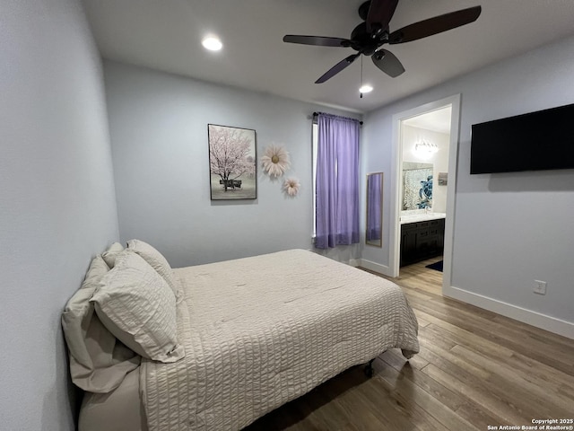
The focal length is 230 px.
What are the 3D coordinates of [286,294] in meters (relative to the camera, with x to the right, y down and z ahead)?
(0.00, 0.57, 1.64)

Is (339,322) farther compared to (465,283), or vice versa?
(465,283)

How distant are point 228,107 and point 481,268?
11.7ft

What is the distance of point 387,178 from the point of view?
3623 mm

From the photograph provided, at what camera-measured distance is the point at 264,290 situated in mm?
1723

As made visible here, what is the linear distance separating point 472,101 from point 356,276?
2.45m

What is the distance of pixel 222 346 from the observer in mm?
1114

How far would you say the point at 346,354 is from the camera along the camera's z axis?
1.46 m

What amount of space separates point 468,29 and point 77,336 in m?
3.18

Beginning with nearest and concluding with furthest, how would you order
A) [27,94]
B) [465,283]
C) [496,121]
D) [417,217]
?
1. [27,94]
2. [496,121]
3. [465,283]
4. [417,217]

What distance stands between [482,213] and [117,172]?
13.1 ft

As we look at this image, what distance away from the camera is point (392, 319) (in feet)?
5.50

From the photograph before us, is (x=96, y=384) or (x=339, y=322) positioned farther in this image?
(x=339, y=322)

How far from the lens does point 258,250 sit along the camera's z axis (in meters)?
3.19

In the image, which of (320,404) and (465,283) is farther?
(465,283)

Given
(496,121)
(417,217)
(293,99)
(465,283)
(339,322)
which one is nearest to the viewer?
(339,322)

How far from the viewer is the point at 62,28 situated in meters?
1.15

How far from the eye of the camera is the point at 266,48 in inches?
82.7

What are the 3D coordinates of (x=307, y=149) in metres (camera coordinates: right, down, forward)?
(0.31, -1.00, 3.48)

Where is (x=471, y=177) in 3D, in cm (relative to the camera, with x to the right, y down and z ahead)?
(213, -44, 266)

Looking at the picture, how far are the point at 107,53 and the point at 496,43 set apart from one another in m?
3.59

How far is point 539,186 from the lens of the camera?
221cm

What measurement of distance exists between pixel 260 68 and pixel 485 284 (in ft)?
11.4
